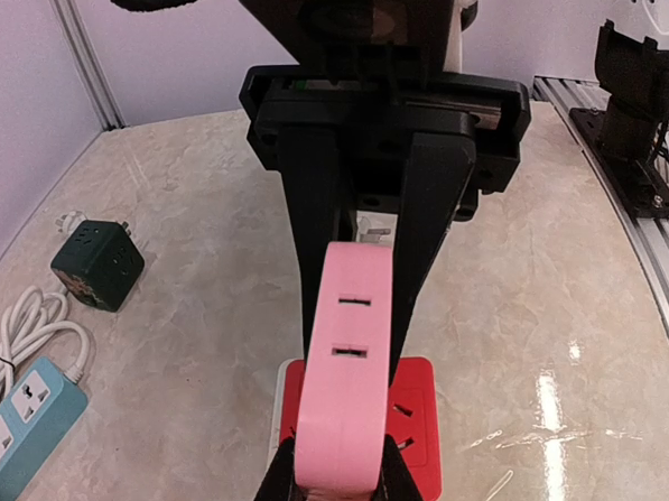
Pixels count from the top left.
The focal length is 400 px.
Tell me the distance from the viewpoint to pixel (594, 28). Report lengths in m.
0.442 m
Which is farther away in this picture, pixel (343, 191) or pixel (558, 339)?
pixel (558, 339)
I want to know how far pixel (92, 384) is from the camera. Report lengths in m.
0.257 m
